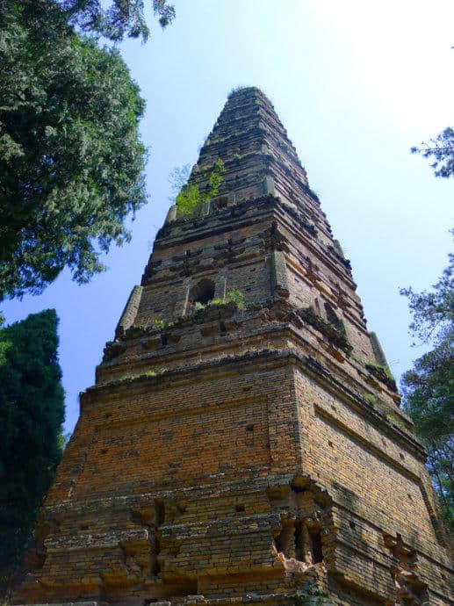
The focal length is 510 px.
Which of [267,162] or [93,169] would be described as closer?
[93,169]

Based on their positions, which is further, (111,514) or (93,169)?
(93,169)

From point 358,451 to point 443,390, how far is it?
4857 millimetres

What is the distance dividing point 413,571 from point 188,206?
11986mm

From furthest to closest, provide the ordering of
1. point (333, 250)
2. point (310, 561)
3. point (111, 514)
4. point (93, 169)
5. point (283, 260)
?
point (333, 250) → point (283, 260) → point (93, 169) → point (111, 514) → point (310, 561)

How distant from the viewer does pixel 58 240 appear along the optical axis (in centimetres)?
957

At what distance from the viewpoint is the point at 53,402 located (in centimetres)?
1512

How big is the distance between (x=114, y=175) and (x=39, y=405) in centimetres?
751

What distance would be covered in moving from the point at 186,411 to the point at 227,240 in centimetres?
609

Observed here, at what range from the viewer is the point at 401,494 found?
9328mm

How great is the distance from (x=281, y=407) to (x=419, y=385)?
25.8 feet

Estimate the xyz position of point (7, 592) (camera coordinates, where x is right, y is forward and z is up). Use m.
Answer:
(-5.12, 11.88, -6.75)

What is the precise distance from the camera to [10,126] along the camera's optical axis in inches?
332

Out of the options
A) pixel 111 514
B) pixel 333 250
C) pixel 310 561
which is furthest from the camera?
pixel 333 250

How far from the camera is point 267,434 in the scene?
307 inches

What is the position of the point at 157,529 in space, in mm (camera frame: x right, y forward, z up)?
(-977, 7172, -3186)

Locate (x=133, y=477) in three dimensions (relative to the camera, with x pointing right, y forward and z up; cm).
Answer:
(-148, 810, -277)

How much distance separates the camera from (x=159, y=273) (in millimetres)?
13555

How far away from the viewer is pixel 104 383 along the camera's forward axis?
1014cm

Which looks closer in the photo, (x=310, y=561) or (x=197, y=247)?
(x=310, y=561)

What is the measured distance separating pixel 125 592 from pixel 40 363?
9.58 meters

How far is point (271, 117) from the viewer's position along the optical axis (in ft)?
85.1

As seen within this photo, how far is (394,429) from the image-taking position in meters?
10.4
